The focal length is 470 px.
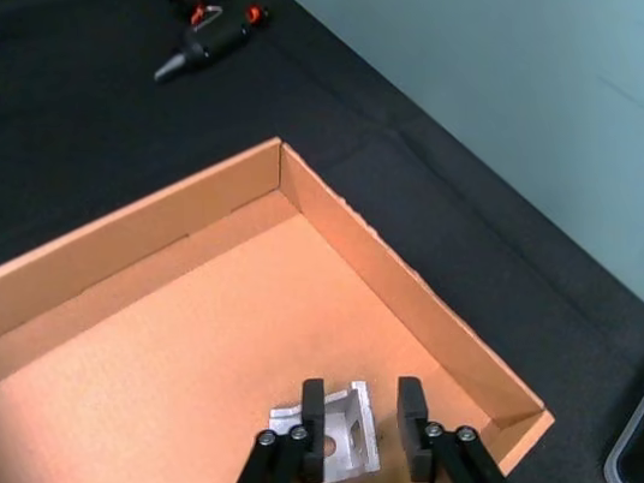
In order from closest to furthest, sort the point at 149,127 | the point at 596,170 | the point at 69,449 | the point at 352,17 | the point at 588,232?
the point at 69,449 → the point at 149,127 → the point at 596,170 → the point at 588,232 → the point at 352,17

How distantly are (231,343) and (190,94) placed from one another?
19.7 centimetres

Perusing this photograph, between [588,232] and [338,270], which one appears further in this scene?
[588,232]

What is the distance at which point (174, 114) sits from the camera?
1.093 ft

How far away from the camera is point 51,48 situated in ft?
1.173

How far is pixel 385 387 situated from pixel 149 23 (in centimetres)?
34.3

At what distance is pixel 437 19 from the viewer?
2.129ft

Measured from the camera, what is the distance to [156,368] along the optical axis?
23.1cm

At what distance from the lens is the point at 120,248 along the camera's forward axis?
24.7 cm

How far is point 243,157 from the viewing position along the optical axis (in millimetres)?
264

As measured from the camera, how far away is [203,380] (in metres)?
0.231

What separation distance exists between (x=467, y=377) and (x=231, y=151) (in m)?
0.204

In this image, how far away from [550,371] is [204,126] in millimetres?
267

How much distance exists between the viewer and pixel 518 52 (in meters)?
0.570

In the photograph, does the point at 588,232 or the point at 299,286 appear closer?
the point at 299,286

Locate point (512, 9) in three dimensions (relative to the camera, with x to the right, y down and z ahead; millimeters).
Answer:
(226, -276, 552)

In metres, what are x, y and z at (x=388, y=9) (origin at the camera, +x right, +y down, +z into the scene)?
(0.102, -0.355, 0.715)

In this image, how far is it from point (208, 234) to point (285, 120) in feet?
0.370

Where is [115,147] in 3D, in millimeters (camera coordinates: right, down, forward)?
(-136, -62, 311)

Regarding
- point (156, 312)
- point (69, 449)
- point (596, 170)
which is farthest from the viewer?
point (596, 170)

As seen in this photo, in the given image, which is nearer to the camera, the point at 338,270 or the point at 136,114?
the point at 338,270

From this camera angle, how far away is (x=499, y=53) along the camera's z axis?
592mm

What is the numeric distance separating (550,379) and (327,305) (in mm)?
127
